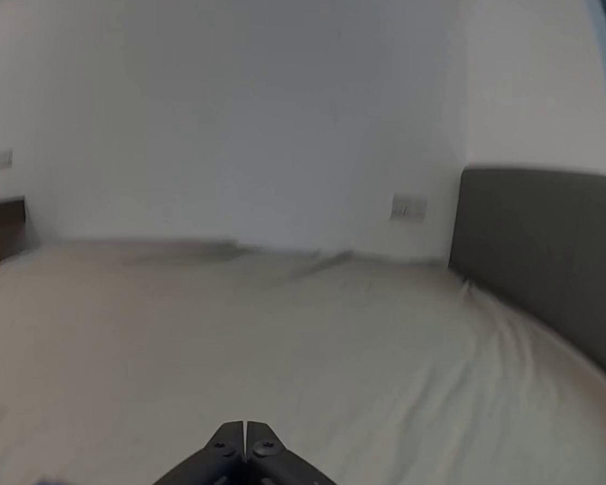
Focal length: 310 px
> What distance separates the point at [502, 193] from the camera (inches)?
about 42 inches
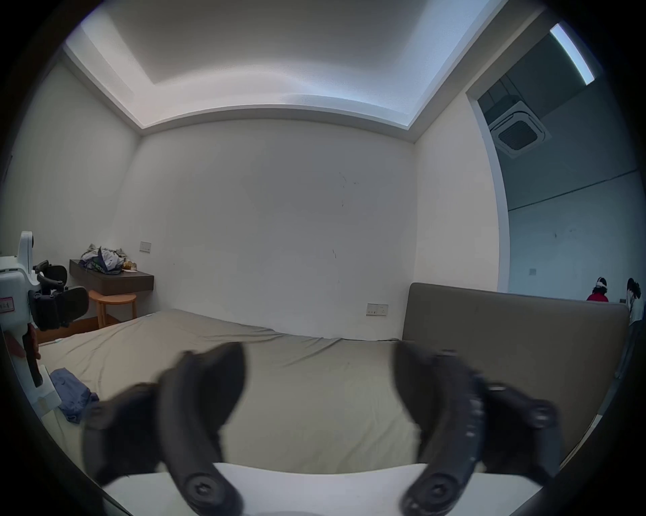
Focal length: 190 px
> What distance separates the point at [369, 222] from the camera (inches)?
about 58 inches
